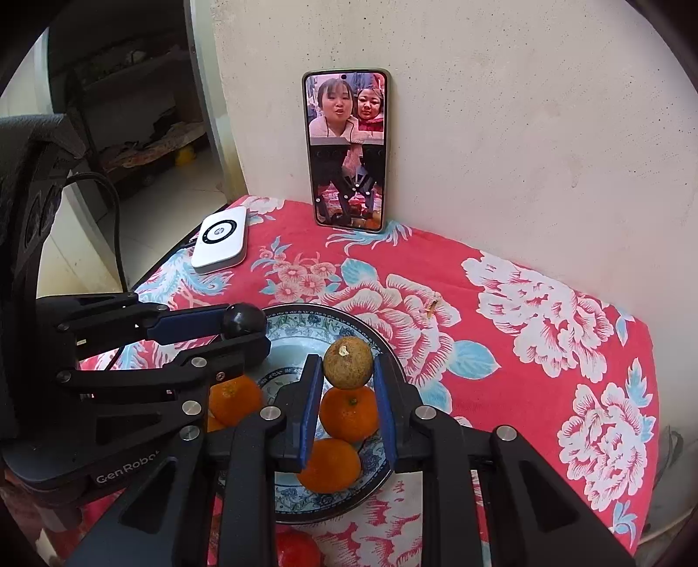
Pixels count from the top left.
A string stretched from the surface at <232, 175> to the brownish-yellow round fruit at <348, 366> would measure 1470 mm.
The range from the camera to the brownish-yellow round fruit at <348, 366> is 112 mm.
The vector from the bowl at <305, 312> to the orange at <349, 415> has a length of 88 mm.
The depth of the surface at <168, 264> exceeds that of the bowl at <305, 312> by 66 mm.
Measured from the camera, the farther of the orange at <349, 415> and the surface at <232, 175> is the surface at <232, 175>.
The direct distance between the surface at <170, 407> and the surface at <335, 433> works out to 85 mm.
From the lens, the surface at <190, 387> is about 87 mm away.
